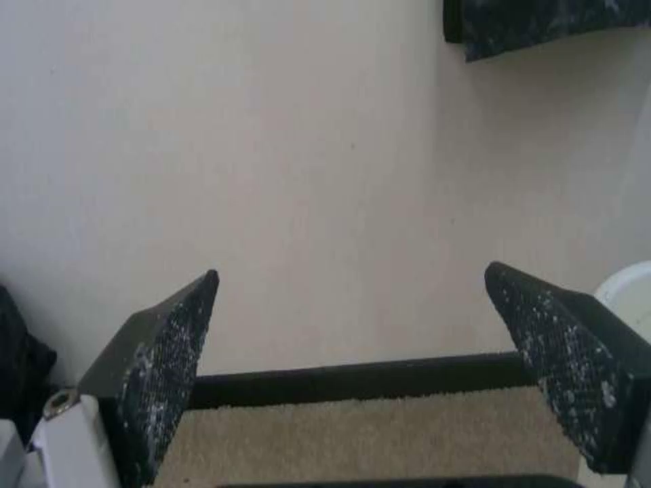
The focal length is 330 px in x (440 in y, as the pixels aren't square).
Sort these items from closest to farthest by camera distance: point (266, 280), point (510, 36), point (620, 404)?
point (620, 404) → point (510, 36) → point (266, 280)

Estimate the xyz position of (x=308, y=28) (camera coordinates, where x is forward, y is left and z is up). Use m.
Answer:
(0.382, 0.019, 0.189)

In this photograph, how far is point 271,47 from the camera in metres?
0.390

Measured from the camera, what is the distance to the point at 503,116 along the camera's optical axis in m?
0.415

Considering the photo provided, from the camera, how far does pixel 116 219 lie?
0.474 metres

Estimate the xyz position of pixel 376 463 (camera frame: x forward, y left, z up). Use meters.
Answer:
(0.492, -0.077, -0.243)

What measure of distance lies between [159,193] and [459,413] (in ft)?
1.720

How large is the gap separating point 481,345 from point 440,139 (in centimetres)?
27.7

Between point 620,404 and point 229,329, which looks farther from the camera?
point 229,329

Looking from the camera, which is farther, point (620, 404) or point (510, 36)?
point (510, 36)

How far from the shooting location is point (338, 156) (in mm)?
437

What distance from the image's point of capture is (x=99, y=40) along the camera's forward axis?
0.390 meters

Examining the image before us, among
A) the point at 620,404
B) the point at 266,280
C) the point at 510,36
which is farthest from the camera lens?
the point at 266,280

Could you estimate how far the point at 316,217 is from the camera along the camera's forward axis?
470mm

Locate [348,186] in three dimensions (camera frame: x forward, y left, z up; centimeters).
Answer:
(45.2, -3.3, 6.2)

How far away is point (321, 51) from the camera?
0.391 meters

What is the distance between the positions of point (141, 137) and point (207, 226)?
121 mm

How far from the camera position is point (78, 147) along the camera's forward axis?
0.437 metres

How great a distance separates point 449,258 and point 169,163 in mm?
408

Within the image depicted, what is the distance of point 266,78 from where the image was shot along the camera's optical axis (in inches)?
15.87

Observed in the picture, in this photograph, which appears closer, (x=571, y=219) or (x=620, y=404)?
(x=620, y=404)

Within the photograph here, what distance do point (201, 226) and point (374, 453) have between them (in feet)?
1.193

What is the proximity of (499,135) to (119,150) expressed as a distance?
0.500 meters
